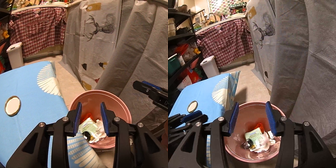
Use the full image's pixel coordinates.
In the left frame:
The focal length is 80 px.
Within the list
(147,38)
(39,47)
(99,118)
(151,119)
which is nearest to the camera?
(147,38)

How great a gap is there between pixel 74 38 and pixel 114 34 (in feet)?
1.562

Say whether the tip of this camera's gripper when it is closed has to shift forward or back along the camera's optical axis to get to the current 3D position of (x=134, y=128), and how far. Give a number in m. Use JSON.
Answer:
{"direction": "back", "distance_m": 0.068}

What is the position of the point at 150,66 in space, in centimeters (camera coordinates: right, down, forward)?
(26.2, -7.2, 22.6)

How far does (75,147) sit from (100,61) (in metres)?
0.462

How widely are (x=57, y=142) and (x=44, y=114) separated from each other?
7.22 inches

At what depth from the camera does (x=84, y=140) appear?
0.530 feet

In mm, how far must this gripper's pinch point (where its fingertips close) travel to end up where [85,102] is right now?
238

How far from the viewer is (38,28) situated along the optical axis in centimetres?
71.4

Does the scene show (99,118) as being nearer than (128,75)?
No

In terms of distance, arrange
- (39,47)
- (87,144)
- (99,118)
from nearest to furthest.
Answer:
(87,144) → (99,118) → (39,47)

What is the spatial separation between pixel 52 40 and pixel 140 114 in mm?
1211

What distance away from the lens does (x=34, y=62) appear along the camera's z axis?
0.966 metres

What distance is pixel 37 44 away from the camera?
0.849 metres

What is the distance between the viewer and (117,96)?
16.35 inches

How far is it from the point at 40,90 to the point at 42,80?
56 millimetres

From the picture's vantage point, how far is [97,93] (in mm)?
359

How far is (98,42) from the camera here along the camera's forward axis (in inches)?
16.44

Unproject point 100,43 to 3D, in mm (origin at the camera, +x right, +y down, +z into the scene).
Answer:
(94, -237, 412)

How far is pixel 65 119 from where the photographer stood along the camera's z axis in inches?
3.06

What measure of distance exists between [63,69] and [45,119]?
80.6cm

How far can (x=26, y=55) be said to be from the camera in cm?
83.3

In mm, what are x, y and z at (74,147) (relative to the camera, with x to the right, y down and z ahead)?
(-27, 153, 146)

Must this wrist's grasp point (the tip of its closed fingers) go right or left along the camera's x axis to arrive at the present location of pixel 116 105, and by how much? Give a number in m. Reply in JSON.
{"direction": "right", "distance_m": 0.141}

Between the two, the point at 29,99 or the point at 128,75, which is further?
the point at 128,75

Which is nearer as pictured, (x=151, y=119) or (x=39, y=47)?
(x=151, y=119)

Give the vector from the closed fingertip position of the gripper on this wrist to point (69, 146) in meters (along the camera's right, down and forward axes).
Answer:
(-0.050, 0.115, 0.016)
